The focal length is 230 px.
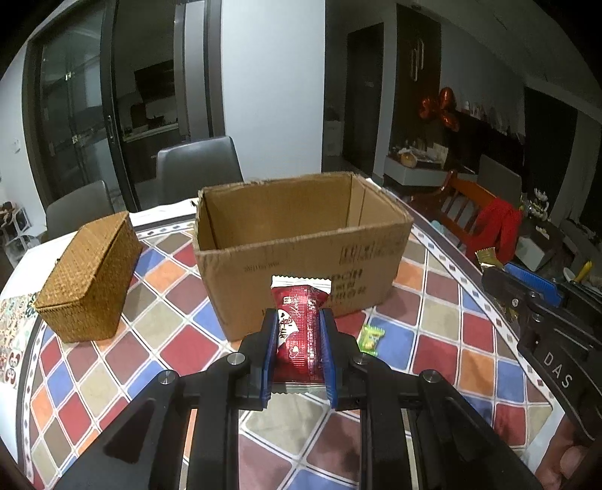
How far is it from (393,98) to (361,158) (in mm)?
1109

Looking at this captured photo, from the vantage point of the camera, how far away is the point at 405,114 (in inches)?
78.36

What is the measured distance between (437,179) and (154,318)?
2768 mm

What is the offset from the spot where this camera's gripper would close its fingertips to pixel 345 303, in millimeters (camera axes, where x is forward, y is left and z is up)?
(163, -63, -27)

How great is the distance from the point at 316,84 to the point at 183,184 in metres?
0.946

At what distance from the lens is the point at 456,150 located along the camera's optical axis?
7.269 feet

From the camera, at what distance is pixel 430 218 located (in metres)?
0.798

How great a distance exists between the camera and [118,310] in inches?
11.59

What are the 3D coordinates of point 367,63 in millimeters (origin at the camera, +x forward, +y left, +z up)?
(2136, -898, 2509)

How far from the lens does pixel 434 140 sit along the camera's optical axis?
85.07 inches

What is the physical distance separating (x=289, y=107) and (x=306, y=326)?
1.384 m

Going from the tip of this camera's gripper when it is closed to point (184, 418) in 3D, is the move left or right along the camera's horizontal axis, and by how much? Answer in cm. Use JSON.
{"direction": "left", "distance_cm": 3.8}

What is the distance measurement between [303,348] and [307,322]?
0.014 meters

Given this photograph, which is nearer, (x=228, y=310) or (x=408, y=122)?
(x=228, y=310)

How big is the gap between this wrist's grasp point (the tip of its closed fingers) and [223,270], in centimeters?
9.9

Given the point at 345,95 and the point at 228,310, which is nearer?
the point at 228,310

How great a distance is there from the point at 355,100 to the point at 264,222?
10.933ft

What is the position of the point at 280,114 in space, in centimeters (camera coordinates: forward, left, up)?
(116.8, 10.3, 82.7)

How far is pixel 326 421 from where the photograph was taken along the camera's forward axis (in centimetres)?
20.4

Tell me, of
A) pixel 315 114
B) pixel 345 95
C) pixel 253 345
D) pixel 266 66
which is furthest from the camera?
pixel 345 95

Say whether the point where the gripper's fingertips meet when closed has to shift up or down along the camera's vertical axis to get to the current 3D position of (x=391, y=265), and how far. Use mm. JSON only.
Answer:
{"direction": "up", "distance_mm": 23}

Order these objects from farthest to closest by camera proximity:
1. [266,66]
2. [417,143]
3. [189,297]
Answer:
1. [417,143]
2. [266,66]
3. [189,297]

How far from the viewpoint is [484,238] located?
0.575 meters

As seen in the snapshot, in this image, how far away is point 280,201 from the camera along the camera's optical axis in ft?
1.093

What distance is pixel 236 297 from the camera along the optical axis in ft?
0.744

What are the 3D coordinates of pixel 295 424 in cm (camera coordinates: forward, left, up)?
(20.2, 0.3, -18.1)

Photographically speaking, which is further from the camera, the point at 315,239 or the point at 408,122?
the point at 408,122
